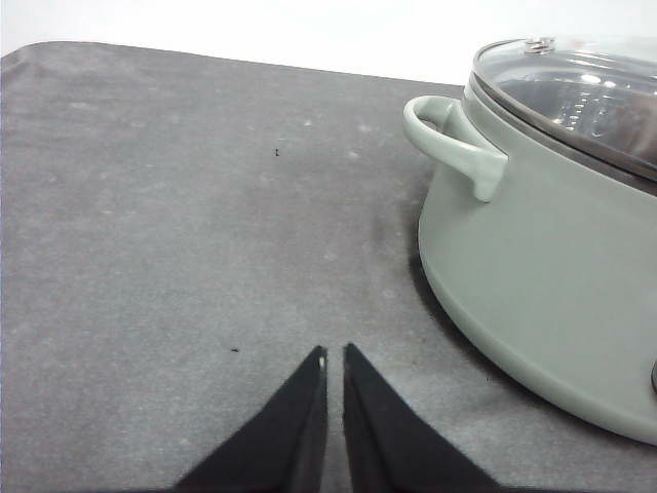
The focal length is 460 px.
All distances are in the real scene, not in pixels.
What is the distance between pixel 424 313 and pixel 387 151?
0.242 m

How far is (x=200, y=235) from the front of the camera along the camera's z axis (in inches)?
13.40

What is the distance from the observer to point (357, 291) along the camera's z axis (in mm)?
313

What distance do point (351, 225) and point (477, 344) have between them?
5.88 inches

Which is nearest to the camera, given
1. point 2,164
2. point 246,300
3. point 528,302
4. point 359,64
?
point 528,302

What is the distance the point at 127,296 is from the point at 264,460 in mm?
236

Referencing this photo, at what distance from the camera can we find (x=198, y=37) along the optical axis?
2.201 ft

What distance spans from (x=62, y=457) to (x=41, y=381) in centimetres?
4.6

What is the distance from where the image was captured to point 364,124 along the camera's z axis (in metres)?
0.550

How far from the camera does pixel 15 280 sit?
0.282 meters

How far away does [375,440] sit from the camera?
0.272 feet

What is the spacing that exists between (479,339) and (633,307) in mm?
86

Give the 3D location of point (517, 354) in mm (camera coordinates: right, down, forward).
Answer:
(89, 55, 237)

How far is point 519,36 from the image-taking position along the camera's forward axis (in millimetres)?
683

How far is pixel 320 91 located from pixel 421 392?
1.556 feet

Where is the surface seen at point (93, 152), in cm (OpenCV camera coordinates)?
(-21.9, -8.3, 41.6)

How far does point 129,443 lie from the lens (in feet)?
0.695

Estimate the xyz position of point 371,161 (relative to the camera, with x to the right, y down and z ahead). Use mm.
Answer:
(30, -85, 473)

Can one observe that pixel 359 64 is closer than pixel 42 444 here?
No

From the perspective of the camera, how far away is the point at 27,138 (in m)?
0.421

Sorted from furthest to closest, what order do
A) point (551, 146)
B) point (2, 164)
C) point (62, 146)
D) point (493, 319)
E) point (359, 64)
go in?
point (359, 64), point (62, 146), point (2, 164), point (493, 319), point (551, 146)

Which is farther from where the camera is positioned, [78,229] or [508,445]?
[78,229]

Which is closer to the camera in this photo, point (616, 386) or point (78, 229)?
point (616, 386)
